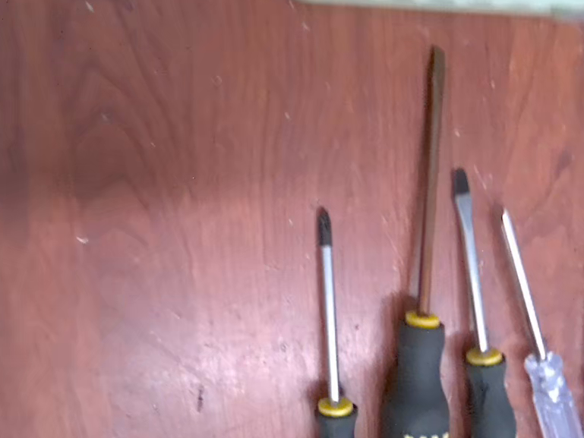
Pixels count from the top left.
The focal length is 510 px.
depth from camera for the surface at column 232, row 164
0.193 m
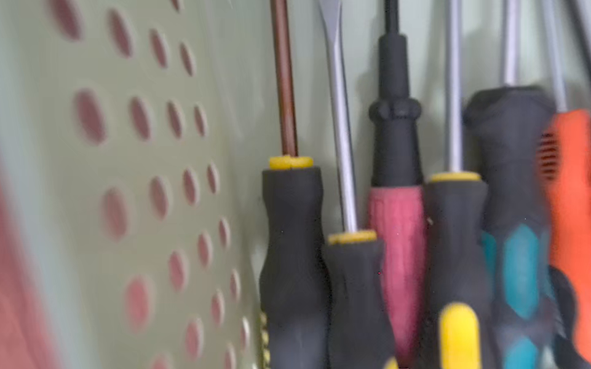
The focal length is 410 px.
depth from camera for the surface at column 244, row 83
0.140 m
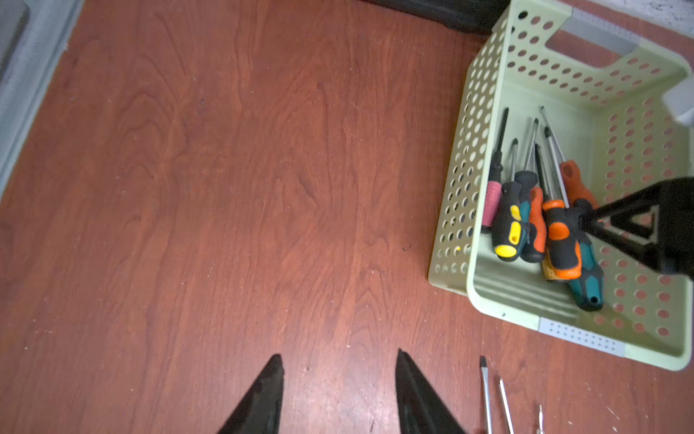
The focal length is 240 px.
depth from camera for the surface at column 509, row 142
0.310 m
